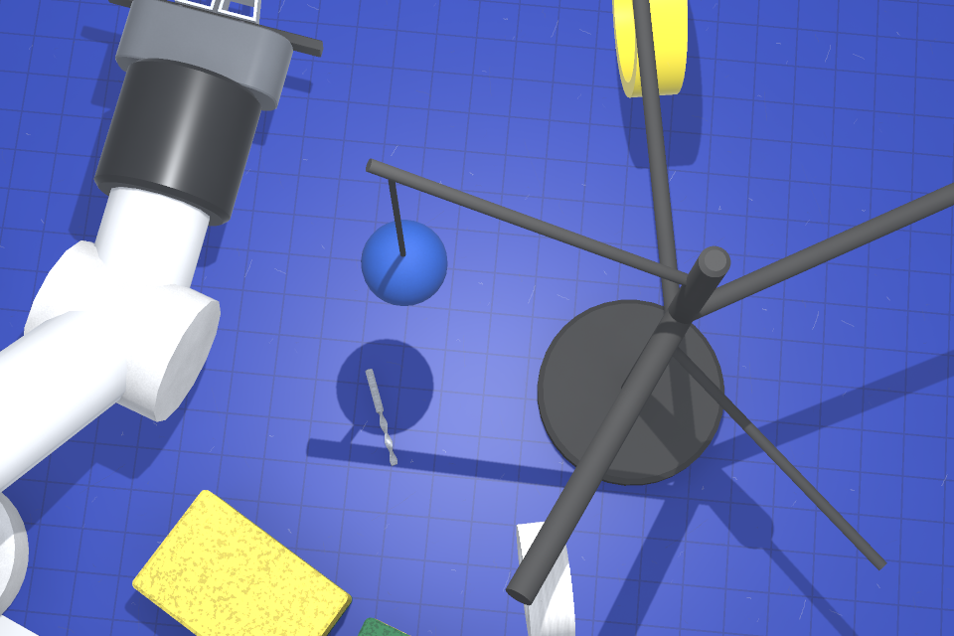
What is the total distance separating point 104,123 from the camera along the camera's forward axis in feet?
2.992

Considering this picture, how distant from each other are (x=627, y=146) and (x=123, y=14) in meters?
0.318

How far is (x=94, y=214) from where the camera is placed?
0.900 m

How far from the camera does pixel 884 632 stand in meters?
0.851

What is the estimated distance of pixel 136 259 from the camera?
77.1 centimetres

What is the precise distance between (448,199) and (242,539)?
1.063 feet

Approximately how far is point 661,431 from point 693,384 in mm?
33

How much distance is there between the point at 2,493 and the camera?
0.859m

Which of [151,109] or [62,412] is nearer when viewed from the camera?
[62,412]

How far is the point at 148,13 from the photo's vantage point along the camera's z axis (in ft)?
2.622

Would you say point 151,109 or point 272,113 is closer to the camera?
point 151,109

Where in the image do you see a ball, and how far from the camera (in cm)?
(406, 270), 67.6 cm

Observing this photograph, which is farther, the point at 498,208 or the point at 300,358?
the point at 300,358

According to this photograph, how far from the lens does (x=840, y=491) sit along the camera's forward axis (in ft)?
2.848

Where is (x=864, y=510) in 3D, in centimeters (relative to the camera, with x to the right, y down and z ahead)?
(22.1, 11.0, 86.6)

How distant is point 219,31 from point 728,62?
1.035 ft

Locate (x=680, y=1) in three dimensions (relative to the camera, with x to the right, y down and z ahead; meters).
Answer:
(0.096, -0.150, 0.715)

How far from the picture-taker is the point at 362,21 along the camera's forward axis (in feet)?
3.042
